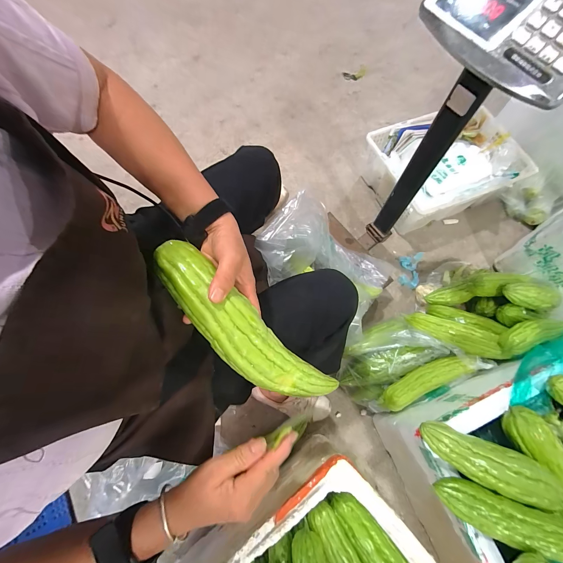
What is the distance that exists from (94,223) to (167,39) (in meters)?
1.845

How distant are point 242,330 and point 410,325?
56.8 cm

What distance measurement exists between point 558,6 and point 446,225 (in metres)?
0.727

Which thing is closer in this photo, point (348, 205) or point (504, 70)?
point (504, 70)

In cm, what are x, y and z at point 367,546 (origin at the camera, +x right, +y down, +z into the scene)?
(15.9, 49.0, 46.1)

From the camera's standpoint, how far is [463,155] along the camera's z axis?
99.5cm

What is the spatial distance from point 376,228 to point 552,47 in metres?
0.521

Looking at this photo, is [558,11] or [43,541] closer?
[43,541]

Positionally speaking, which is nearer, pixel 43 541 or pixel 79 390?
pixel 79 390

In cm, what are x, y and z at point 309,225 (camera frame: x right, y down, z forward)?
(6.3, -12.1, 58.4)

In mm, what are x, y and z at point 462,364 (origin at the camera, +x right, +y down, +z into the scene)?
(460, 213, 650)

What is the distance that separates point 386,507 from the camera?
0.418m

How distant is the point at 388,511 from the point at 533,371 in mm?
398

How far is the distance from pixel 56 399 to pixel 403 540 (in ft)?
1.736

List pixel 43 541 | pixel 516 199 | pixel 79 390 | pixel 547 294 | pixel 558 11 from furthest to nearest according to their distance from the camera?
1. pixel 516 199
2. pixel 547 294
3. pixel 558 11
4. pixel 43 541
5. pixel 79 390

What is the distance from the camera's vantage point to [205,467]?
273 millimetres

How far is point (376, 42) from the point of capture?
1384 millimetres

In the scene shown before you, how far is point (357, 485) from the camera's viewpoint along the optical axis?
0.424 metres

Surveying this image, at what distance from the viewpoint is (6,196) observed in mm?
160

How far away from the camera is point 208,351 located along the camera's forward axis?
33.8 centimetres

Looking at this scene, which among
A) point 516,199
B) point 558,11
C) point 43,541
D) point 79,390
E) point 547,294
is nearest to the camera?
point 79,390

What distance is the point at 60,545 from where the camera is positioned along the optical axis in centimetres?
25.0

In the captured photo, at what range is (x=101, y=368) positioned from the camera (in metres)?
0.196
